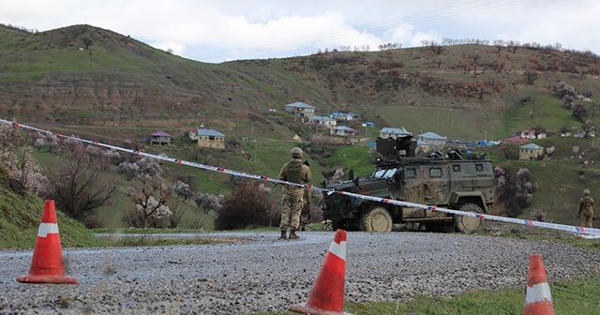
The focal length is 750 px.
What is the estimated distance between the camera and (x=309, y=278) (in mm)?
9648

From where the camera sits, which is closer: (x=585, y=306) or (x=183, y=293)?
(x=183, y=293)

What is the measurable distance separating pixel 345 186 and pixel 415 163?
252cm

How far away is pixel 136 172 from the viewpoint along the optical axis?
71.5 metres

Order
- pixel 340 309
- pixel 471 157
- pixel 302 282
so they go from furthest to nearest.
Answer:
pixel 471 157
pixel 302 282
pixel 340 309

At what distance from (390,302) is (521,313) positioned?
181 cm

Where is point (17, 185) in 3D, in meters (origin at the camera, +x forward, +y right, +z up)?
(18.95, -7.15, -0.70)

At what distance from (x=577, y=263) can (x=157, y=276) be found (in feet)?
32.6

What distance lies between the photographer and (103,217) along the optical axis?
44.9 meters

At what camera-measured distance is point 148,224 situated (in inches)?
1663

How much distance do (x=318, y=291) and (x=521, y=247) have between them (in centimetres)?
1201

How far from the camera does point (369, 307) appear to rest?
8.12 meters

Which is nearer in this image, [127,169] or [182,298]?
[182,298]

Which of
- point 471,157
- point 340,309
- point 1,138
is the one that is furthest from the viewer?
point 1,138

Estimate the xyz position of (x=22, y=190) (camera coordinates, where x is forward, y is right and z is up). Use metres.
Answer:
(18.92, -7.01, -0.84)

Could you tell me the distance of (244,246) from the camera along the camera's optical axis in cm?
1487

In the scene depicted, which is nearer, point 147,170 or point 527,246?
point 527,246

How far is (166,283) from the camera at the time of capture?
8320mm

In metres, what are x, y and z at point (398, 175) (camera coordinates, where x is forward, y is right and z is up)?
(24.55, 3.24, -0.60)

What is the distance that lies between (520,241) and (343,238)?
14290 millimetres

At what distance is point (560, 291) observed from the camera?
1174 centimetres

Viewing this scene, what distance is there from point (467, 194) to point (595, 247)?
5.82m

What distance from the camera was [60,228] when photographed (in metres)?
18.7
